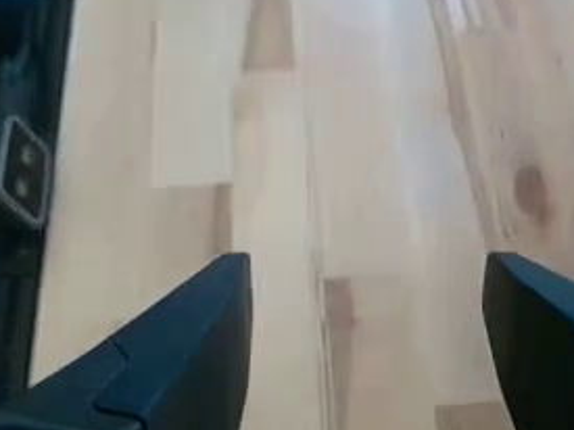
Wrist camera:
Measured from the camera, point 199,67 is 15.3 in away.
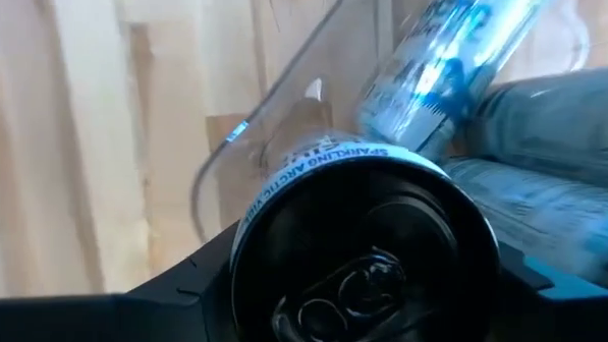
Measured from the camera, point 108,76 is 8.9 in away.
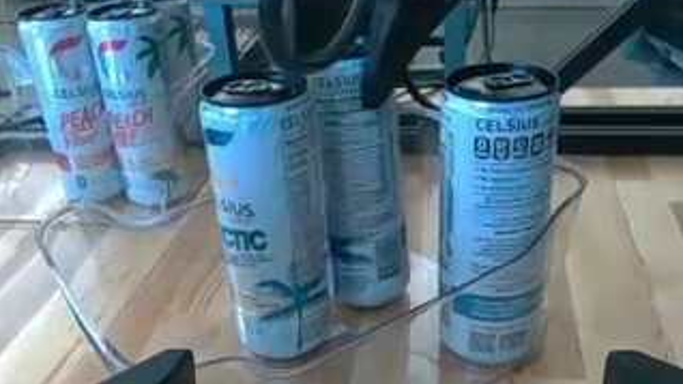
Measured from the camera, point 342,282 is 16.8 in away.
